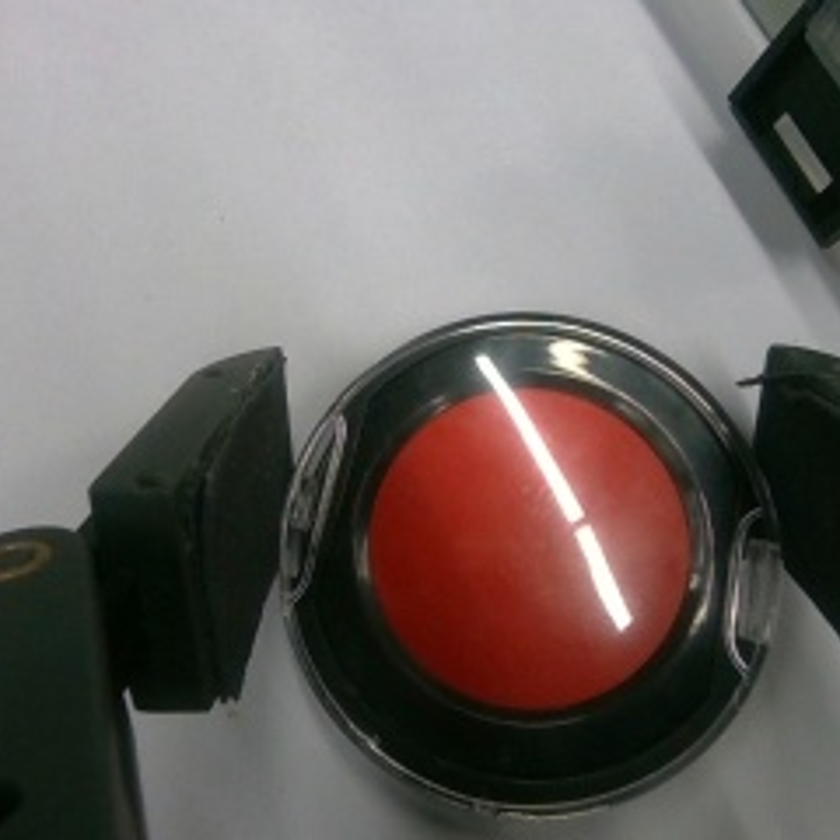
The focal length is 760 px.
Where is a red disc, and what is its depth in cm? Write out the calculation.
Location: (526, 547)
Edge pixels: (369, 549), (687, 549)
Apparent span = 687 - 369 = 318 px
True span ≈ 3.5 cm
Depth = focal length * true span / apparent span = 760 * 3.5 / 318 = 8.4 cm
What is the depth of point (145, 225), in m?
0.12
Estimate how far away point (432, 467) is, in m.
0.09
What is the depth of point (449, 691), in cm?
8.2
